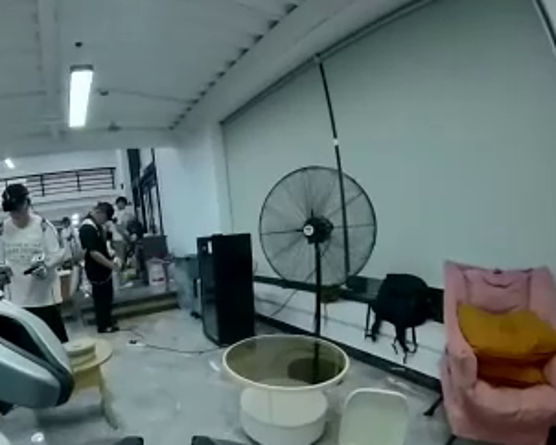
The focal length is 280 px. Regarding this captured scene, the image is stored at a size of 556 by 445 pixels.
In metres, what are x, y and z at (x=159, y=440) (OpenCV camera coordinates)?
(-0.547, 1.146, 1.072)

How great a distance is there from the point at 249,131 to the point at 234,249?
1703 millimetres

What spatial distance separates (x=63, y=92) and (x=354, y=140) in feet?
9.595

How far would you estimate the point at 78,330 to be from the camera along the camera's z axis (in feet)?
9.082

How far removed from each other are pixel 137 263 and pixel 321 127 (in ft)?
12.034

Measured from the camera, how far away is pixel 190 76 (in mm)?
3190

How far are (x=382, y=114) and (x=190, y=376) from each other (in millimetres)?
2533

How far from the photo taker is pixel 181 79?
3218 mm

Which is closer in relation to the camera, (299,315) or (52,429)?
(52,429)

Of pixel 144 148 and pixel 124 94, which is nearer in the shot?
pixel 124 94

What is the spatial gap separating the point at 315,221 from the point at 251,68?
200.9cm

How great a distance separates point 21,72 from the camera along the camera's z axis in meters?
1.896

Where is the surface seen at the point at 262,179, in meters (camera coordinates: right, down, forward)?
(-0.173, -0.510, 3.459)

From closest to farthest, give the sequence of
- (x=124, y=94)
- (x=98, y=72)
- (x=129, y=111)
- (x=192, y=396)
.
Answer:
(x=192, y=396) → (x=98, y=72) → (x=124, y=94) → (x=129, y=111)

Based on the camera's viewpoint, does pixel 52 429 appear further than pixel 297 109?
No

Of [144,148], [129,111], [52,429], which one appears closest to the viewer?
[52,429]

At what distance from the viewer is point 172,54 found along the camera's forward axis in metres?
2.674

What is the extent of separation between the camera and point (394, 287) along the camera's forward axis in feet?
6.712

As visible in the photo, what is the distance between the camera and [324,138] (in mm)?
2765

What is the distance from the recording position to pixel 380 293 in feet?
7.064

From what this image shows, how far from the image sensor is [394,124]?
7.435ft

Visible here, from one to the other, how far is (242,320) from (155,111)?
10.435 feet

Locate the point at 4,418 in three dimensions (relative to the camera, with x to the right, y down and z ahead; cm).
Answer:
(-170.9, 123.1, 88.8)
